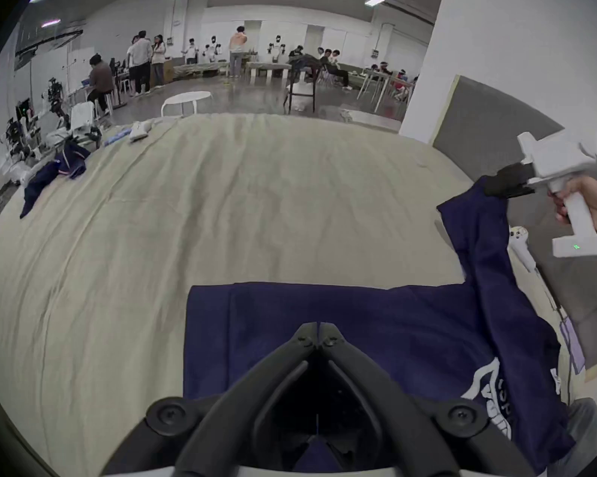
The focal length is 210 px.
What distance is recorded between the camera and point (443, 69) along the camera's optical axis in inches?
28.07

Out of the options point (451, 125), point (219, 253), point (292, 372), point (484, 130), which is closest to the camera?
point (292, 372)

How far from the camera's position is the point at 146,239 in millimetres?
272

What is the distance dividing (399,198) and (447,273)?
199 millimetres

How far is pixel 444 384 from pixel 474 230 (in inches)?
10.31

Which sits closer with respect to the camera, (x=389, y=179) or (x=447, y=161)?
(x=389, y=179)

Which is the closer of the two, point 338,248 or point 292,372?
point 292,372

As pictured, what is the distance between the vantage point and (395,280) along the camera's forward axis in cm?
27.8

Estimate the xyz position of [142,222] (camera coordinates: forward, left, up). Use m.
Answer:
(0.294, 0.258, 0.026)

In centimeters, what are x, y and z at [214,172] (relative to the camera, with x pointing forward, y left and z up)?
(40.4, 17.2, 13.4)

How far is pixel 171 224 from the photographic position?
0.977 ft

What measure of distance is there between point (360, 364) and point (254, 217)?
284 millimetres

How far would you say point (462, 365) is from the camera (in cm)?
18.1

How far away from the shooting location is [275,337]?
197 millimetres

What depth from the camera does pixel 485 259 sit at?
9.82 inches

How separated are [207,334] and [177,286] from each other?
76 mm

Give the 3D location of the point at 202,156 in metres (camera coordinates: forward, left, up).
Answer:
(0.447, 0.227, 0.189)

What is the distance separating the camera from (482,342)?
0.199 m

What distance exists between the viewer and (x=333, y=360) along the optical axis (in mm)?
80

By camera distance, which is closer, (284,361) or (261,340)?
(284,361)

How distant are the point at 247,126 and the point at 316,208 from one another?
0.437 metres

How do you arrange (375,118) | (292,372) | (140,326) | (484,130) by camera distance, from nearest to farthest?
(292,372) < (140,326) < (484,130) < (375,118)

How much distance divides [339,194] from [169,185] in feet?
1.090
